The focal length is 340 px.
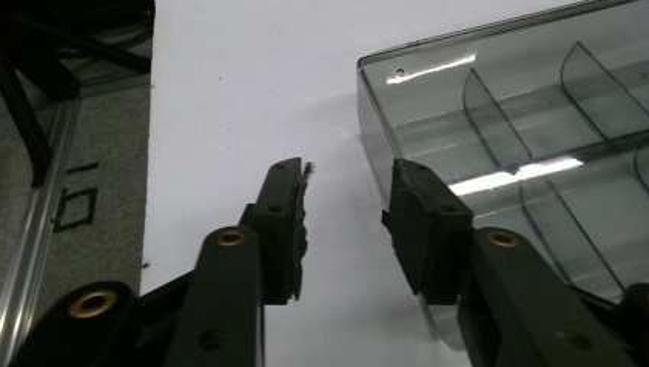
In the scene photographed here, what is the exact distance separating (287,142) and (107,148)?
1053 millimetres

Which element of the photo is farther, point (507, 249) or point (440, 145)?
point (440, 145)

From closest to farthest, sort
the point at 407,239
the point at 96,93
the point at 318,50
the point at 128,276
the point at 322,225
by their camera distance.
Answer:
the point at 407,239
the point at 322,225
the point at 318,50
the point at 128,276
the point at 96,93

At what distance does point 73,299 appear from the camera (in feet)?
0.20

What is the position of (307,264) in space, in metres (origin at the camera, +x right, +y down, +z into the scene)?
(-0.008, 0.038, 0.159)

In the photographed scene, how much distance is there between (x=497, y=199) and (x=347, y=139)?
0.08 m

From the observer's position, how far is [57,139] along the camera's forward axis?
1.06m

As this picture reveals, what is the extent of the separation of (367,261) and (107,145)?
1.12m

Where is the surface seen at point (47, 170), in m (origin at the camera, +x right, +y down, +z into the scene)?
(-0.836, -0.039, 0.999)

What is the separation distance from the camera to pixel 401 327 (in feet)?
0.47

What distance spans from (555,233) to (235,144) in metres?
0.17

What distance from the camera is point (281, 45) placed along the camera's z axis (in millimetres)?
236

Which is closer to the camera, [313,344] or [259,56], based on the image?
[313,344]

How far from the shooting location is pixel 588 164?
17.1cm

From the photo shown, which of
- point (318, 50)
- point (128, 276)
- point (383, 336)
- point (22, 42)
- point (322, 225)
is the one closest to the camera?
point (383, 336)

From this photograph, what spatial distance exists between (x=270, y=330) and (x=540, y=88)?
201 millimetres

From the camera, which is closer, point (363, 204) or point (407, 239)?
point (407, 239)

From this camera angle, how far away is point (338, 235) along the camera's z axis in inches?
6.48

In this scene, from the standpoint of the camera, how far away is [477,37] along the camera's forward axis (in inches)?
6.39

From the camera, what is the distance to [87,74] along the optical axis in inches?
46.75

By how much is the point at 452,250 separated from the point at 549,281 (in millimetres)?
22

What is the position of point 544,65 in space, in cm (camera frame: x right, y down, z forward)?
(12.7, -6.8, 19.2)

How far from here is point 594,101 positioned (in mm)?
190
